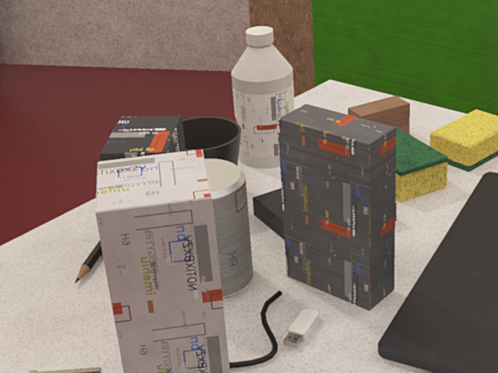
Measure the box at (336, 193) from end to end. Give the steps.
True size ≈ 16.5 cm
Edge pixels: (336, 112), (336, 296)
Size in the image = 296 − 112 = 184 px
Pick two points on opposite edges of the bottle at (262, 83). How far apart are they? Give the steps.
True size ≈ 16.2 cm
Edge pixels: (258, 26), (269, 168)
Size in the image = √((269 − 258)² + (168 − 26)²) = 142 px
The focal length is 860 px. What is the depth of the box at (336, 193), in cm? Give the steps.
Depth = focal length × true size / size in the image = 860 × 16.5 / 184 = 77.1 cm
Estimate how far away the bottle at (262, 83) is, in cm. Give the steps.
Depth = focal length × true size / size in the image = 860 × 16.2 / 142 = 98.1 cm
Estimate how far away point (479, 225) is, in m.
0.837
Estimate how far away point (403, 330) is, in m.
0.703
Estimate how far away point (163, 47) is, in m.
3.997
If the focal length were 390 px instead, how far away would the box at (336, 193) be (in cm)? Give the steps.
Depth = focal length × true size / size in the image = 390 × 16.5 / 184 = 35.0 cm
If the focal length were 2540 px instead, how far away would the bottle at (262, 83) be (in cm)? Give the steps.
Depth = focal length × true size / size in the image = 2540 × 16.2 / 142 = 289.8 cm
